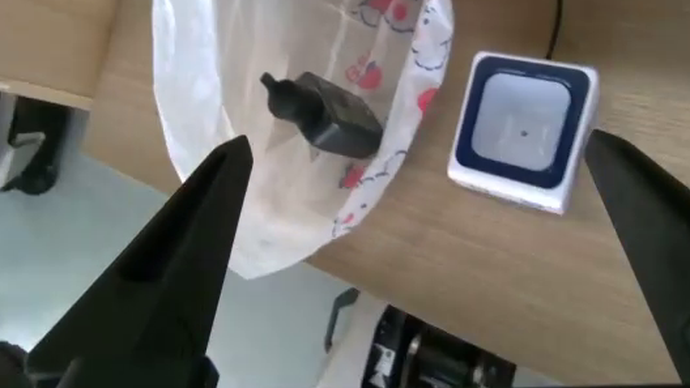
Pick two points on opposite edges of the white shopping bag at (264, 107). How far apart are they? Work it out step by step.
Actual span ≈ 20.3 cm
Edges: (158, 107), (425, 107)
Span in the image = 425 − 158 = 267 px
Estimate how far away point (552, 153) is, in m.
0.310
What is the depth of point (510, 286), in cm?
36.7
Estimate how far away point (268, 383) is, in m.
1.310
